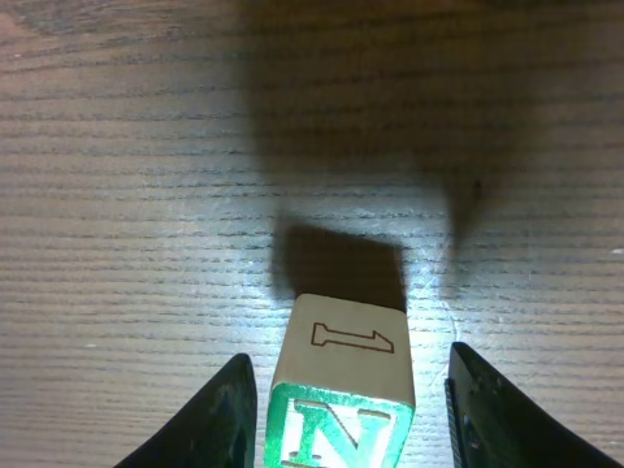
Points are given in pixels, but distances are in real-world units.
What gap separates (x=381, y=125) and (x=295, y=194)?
0.082 feet

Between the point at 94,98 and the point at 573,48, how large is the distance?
3.91 inches

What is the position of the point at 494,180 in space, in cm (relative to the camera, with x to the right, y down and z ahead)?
(4.0, -1.2, 9.0)

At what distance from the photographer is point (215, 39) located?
0.281ft

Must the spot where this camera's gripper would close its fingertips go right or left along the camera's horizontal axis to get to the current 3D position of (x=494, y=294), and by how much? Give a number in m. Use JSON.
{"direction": "right", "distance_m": 0.040}

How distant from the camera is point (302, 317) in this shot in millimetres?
102

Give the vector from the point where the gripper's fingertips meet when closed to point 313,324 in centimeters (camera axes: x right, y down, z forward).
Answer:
(-0.6, -1.3, 0.5)

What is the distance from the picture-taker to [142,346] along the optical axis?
127 millimetres

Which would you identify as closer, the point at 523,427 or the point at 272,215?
the point at 523,427

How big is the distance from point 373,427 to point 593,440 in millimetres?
84

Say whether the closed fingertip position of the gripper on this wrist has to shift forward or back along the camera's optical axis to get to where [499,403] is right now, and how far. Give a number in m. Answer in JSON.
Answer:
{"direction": "back", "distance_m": 0.030}

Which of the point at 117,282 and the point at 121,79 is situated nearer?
the point at 121,79

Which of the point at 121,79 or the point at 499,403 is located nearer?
the point at 499,403

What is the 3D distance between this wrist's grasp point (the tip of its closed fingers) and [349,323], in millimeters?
15

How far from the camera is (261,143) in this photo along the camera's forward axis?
3.71 inches

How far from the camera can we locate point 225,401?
7.4 cm

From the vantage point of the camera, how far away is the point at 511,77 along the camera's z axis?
8.1 centimetres

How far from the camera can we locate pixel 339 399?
0.281 ft

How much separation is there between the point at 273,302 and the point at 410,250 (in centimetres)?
3.9

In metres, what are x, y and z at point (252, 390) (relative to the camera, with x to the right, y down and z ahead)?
(-0.013, 0.034, 0.092)

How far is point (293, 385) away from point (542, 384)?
76mm

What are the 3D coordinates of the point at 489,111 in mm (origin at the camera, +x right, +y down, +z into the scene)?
(37, -25, 84)

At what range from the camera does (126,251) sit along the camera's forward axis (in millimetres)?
112

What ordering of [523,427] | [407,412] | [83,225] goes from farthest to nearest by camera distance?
[83,225] > [407,412] > [523,427]

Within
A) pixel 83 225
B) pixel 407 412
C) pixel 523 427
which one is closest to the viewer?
pixel 523 427

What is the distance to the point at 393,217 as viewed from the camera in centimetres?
9.8

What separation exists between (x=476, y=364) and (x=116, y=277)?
0.093m
